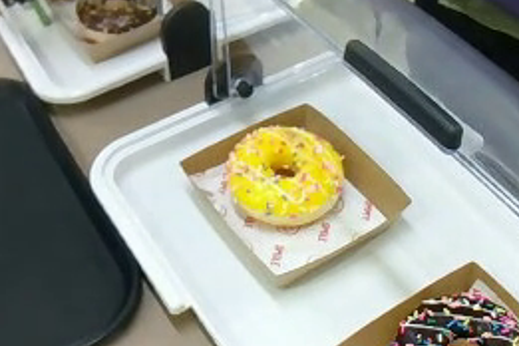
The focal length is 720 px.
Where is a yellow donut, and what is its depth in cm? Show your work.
Pixel: (283, 172)
Edge pixels: (229, 175), (343, 175)
Apparent size = 343 - 229 = 114 px
Actual size: about 9.0 cm
Depth = focal length * actual size / apparent size = 720 * 9.0 / 114 = 56.8 cm
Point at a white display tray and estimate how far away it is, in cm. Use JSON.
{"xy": [275, 335], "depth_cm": 51.2}
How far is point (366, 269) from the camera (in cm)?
52.8
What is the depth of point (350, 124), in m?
0.624
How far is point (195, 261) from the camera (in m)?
0.567
